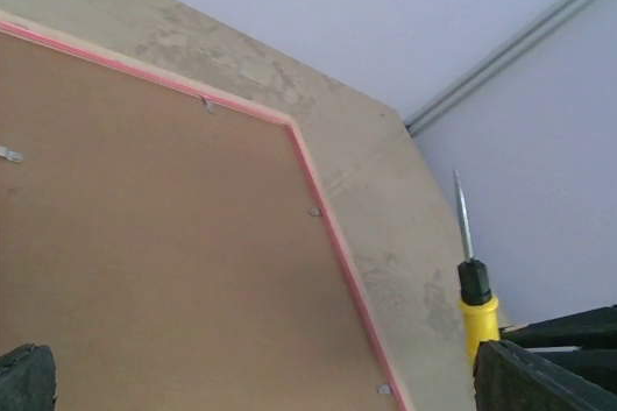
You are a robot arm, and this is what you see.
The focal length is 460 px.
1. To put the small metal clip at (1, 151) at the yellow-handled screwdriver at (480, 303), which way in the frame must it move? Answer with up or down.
down
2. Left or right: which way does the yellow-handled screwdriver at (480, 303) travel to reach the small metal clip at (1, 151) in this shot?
left
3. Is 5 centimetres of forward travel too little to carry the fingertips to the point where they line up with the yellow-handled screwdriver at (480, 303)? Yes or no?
yes
